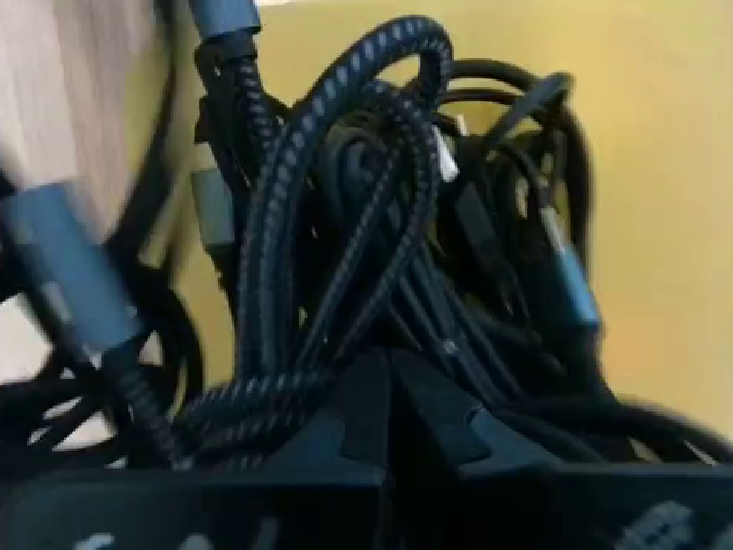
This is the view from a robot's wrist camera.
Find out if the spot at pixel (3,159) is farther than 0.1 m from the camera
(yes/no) Yes.
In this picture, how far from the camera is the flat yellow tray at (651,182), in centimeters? 17.3 cm.
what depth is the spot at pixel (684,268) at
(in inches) 7.0 in.
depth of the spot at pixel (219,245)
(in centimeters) 11.8 cm.
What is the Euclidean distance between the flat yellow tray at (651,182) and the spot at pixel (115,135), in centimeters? 18.9 cm.
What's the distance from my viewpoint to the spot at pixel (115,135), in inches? 6.9 in.
